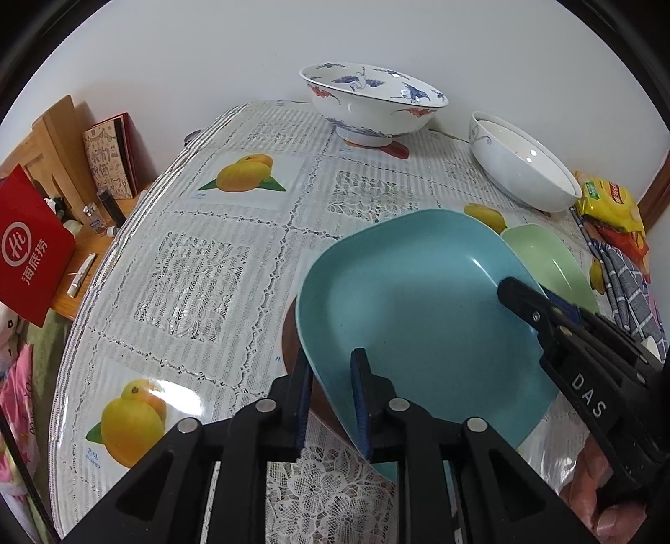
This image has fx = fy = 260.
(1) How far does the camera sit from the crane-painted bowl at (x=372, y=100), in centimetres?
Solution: It's about 19 cm away.
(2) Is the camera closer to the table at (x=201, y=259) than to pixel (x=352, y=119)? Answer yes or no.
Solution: yes
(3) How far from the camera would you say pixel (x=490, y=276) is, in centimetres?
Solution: Around 14 cm.
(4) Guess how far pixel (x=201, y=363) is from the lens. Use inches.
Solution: Maybe 6 in.
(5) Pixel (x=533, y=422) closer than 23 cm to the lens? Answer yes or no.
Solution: yes
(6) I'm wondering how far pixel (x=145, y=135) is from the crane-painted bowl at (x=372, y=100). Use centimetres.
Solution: 51 cm or so.
